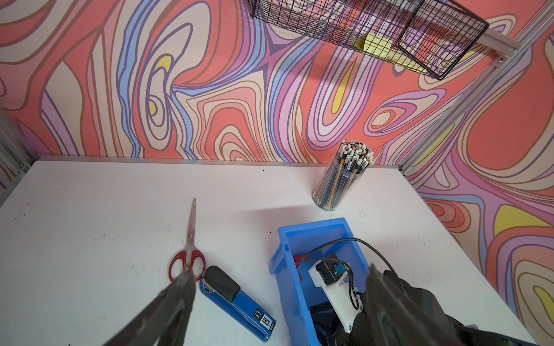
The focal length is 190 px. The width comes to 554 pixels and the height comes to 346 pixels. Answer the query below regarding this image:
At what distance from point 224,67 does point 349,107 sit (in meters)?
0.373

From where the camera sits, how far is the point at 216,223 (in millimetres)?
448

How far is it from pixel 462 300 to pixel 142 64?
0.898 meters

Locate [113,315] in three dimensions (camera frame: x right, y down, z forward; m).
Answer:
(-0.260, 0.213, 0.303)

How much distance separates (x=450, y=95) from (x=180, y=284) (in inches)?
34.75

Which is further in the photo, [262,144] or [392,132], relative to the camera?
[392,132]

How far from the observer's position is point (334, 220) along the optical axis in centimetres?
39.8

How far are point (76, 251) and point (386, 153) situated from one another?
93.2cm

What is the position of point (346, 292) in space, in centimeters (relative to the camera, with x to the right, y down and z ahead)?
(10.5, 17.5, 29.5)

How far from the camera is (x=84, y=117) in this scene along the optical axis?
0.422 meters

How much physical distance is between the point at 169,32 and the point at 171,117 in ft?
0.568

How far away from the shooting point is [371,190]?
67.4 centimetres

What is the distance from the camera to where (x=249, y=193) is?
528 millimetres

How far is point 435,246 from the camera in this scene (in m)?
0.579

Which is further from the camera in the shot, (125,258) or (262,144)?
(262,144)

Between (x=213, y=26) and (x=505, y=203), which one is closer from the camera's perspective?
(x=213, y=26)

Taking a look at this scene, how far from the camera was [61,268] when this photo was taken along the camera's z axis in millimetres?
324

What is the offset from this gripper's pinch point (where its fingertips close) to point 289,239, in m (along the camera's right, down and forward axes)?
(0.023, 0.078, 0.288)

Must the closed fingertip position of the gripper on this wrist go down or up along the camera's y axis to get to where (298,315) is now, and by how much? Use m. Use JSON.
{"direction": "down", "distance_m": 0.171}

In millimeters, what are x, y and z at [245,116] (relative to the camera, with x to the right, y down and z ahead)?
(-87, -138, 525)

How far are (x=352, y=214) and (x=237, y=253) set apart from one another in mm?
350

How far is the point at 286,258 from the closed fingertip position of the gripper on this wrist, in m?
0.247

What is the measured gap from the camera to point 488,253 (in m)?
0.598

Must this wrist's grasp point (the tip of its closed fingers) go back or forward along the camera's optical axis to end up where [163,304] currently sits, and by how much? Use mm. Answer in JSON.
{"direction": "back", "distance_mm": 21}

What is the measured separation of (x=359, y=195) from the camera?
63.7 cm
